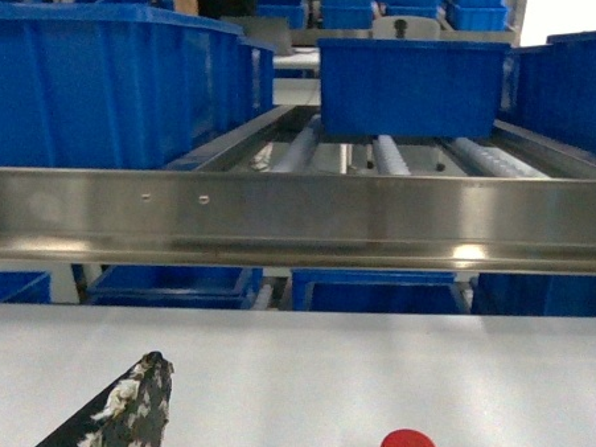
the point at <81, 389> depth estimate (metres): 0.517
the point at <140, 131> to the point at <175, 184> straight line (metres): 0.064
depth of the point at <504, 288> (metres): 0.969
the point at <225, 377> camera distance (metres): 0.519
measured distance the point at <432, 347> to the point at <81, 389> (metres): 0.346
